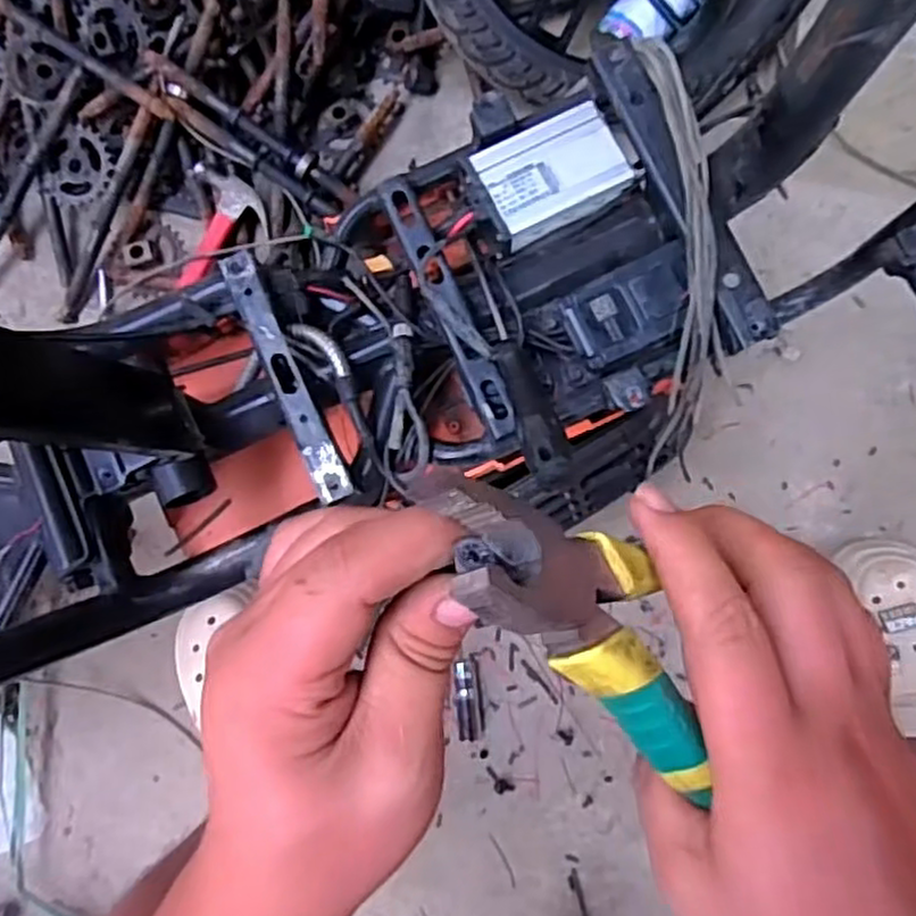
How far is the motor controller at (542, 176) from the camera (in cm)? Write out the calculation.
Opposite edges: (490, 205), (616, 140)
Actual span ≈ 9.9 cm
Apparent span = √((616 − 490)² + (205 − 140)²) = 142 px
Focal length ≈ 790 px
Distance = focal length × actual span ÷ apparent span = 790 × 9.9 ÷ 142 = 55.1 cm
